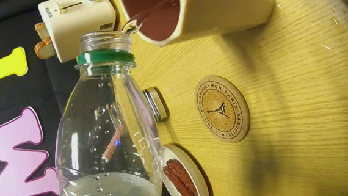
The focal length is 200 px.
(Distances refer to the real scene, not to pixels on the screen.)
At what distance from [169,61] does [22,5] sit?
0.908 m

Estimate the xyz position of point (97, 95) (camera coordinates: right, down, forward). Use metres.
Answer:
(-0.035, -0.002, 0.090)

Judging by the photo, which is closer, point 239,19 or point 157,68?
point 239,19

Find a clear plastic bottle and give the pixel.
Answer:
(109,168)

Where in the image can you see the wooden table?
(317,144)

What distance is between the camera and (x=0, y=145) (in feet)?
1.565

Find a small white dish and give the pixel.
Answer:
[185, 180]

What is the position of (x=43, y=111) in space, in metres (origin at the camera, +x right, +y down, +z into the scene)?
(-0.435, 0.043, 0.568)

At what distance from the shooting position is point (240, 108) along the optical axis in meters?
0.232

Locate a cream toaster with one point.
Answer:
(77, 22)

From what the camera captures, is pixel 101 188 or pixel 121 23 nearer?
pixel 101 188

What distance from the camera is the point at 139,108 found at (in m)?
0.098

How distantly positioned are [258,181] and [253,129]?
0.084 metres

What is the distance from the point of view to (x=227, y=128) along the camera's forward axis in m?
0.263

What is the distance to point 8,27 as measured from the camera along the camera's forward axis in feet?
2.177

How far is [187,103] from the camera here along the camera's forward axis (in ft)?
1.090

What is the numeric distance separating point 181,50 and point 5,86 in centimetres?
69.2

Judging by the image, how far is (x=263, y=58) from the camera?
7.34 inches

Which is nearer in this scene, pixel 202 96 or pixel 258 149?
pixel 258 149

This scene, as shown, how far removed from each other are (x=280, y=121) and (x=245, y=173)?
0.371 ft

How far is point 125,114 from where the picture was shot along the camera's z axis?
0.301 ft

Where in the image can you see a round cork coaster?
(222, 108)
